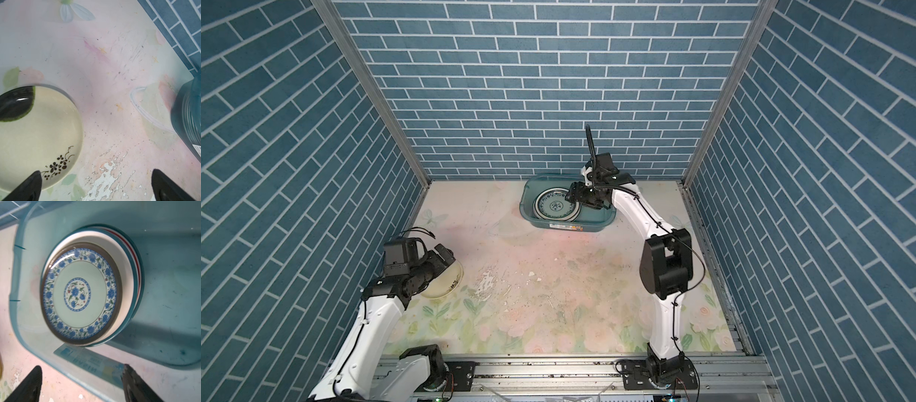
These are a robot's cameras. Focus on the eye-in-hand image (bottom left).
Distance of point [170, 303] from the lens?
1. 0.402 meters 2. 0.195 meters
2

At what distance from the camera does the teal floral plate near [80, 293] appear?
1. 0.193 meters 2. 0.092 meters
1

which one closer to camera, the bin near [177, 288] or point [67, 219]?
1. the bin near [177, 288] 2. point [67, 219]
1

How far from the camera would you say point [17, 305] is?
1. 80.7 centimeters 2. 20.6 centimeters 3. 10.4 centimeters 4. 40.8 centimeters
2

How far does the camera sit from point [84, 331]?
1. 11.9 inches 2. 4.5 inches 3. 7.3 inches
3

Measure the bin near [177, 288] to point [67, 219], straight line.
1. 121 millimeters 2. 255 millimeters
2

